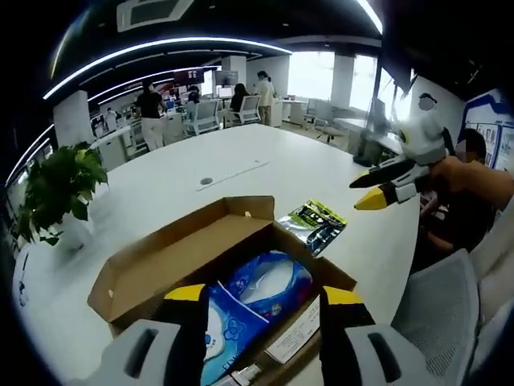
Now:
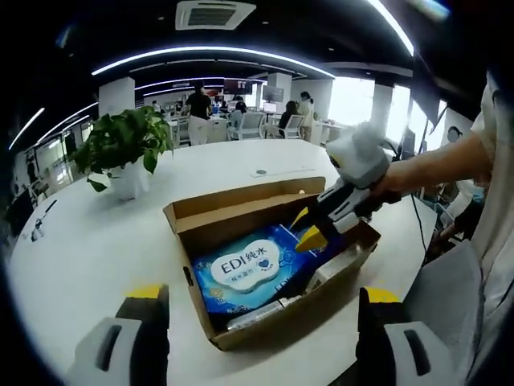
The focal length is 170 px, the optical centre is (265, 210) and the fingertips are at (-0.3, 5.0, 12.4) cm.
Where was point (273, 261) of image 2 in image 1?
[215, 336]
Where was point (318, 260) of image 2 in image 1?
[271, 327]
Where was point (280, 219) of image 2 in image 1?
[218, 273]
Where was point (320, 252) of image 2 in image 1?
[273, 315]
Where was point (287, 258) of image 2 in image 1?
[232, 328]
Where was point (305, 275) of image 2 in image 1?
[256, 350]
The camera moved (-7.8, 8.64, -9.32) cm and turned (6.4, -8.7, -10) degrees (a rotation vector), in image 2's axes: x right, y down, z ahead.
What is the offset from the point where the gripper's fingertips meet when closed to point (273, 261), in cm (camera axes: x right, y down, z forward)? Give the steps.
Same point in image 1: (215, 336)
Lens distortion: too large to triangulate
Depth by eye: about 24.6 cm
Right of the camera: about 1.2 cm
Down from the camera: about 7.6 cm
Offset = (right, down, depth) - fingertips = (1.2, 7.6, 24.6) - (-0.3, 5.0, 12.4) = (1.5, 2.6, 12.2) cm
Is that point where the fingertips would close? no
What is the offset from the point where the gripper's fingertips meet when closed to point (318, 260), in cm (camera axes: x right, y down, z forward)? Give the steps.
Same point in image 1: (271, 327)
Lens distortion: too large to triangulate
Depth by eye: about 25.5 cm
Right of the camera: about 8.5 cm
Down from the camera: about 8.0 cm
Offset = (right, down, depth) - fingertips = (8.5, 8.0, 25.5) - (-0.3, 5.0, 12.4) = (8.8, 3.0, 13.1) cm
Is that point where the fingertips would close? no
